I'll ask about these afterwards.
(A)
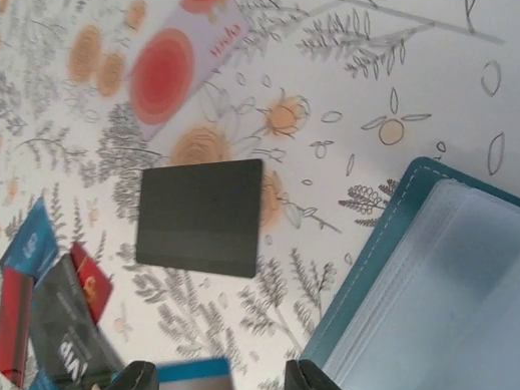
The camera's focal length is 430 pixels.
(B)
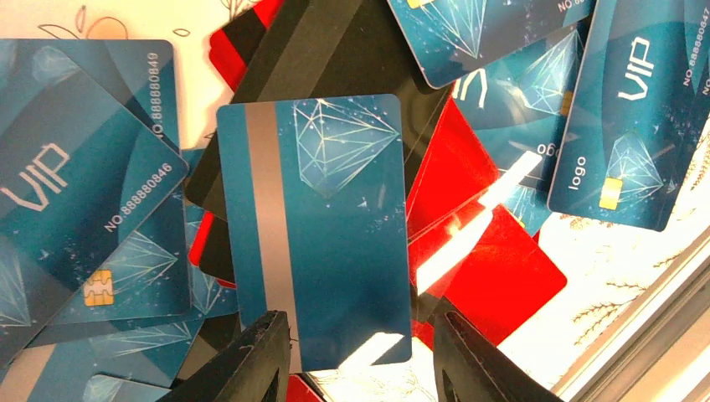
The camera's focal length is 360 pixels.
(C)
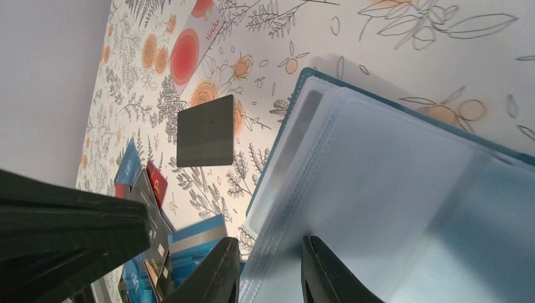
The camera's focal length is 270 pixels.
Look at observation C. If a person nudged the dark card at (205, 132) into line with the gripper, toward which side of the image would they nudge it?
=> Right
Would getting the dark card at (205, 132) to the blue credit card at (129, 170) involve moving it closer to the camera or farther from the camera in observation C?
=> Farther
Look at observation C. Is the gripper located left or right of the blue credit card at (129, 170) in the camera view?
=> Right
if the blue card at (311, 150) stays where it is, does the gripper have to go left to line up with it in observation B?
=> Yes
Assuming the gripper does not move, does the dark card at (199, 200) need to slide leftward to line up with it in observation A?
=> No
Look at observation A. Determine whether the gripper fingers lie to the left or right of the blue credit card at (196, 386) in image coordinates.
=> Right
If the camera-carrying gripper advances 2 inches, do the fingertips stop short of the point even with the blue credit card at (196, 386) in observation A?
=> Yes
